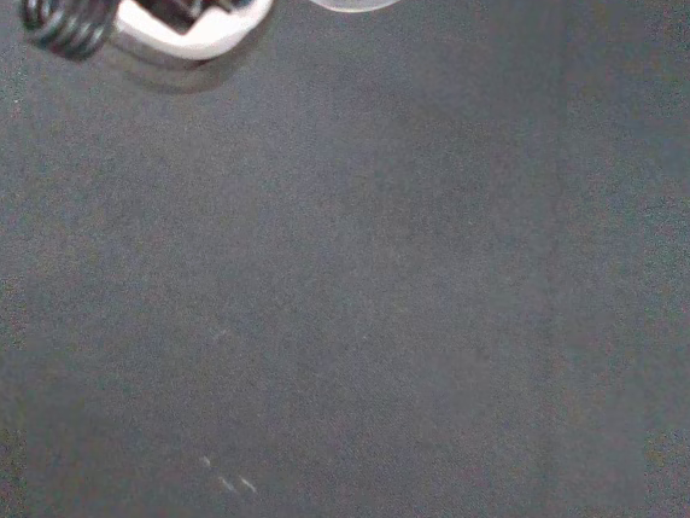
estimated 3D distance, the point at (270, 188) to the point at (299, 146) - 2.4 centimeters
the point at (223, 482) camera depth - 22.1 centimeters
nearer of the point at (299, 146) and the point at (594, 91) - The point at (299, 146)
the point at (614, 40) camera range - 37.4 centimeters
